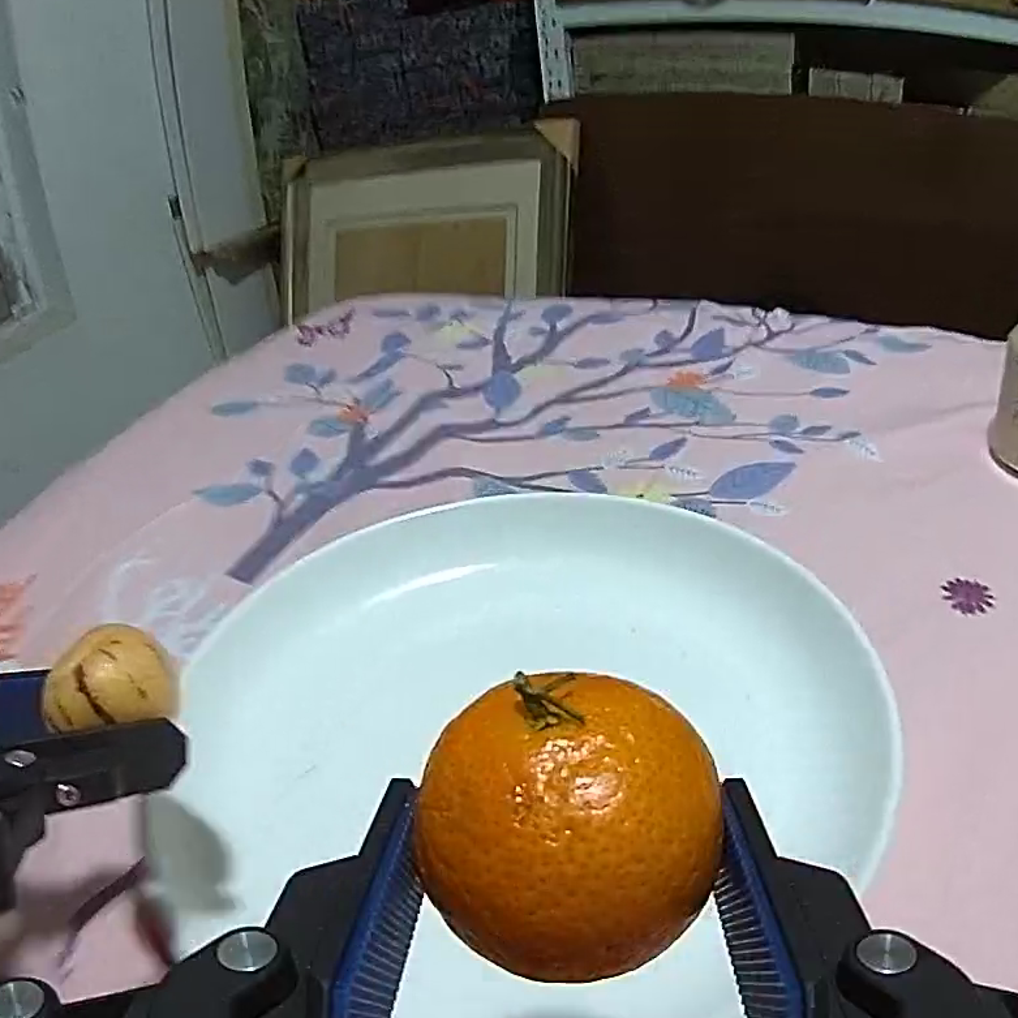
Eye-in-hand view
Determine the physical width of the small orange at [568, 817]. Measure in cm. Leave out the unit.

4.1

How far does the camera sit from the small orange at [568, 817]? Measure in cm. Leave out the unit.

9.7

